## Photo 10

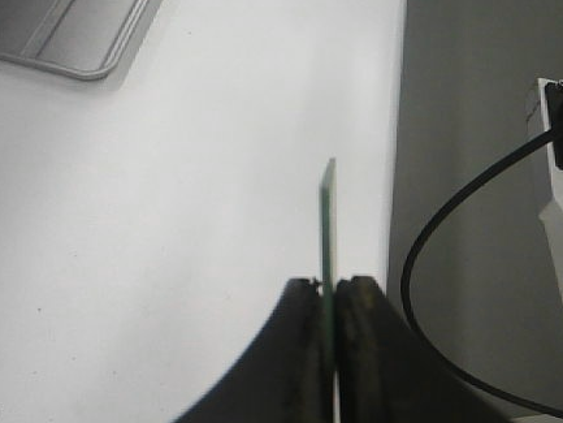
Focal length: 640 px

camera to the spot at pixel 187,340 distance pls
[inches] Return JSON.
{"estimate_in": 12.4}
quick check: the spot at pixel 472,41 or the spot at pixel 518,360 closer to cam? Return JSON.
{"estimate": "spot at pixel 518,360"}
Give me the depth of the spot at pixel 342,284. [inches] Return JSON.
{"estimate_in": 4.8}
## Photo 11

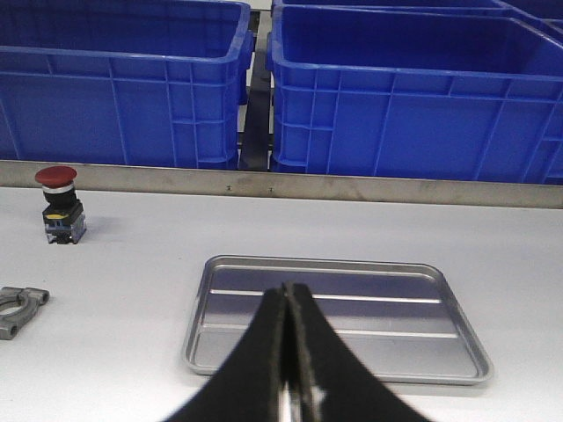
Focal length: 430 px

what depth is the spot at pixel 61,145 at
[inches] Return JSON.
{"estimate_in": 22.2}
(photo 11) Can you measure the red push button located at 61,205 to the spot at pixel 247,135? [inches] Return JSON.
{"estimate_in": 11.9}
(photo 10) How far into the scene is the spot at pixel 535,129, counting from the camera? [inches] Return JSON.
{"estimate_in": 17.7}
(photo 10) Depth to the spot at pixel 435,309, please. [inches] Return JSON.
{"estimate_in": 48.7}
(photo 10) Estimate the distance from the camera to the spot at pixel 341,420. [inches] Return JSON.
{"estimate_in": 4.2}
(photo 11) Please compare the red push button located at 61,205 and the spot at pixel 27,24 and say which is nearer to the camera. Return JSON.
{"estimate": "red push button located at 61,205"}
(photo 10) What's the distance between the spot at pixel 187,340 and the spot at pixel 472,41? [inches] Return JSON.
{"estimate_in": 62.3}
